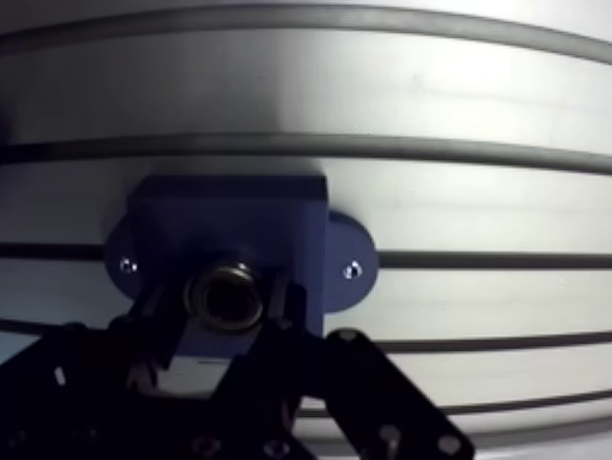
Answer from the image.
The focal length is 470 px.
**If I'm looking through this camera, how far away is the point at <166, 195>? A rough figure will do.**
17 centimeters.

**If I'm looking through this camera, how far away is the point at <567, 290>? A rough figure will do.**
21 centimeters.

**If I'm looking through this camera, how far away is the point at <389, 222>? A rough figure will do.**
19 centimeters.

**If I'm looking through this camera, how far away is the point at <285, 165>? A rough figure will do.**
18 centimeters.

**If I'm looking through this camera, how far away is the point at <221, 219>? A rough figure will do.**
17 centimeters.

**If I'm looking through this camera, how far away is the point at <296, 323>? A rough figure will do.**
14 centimeters.

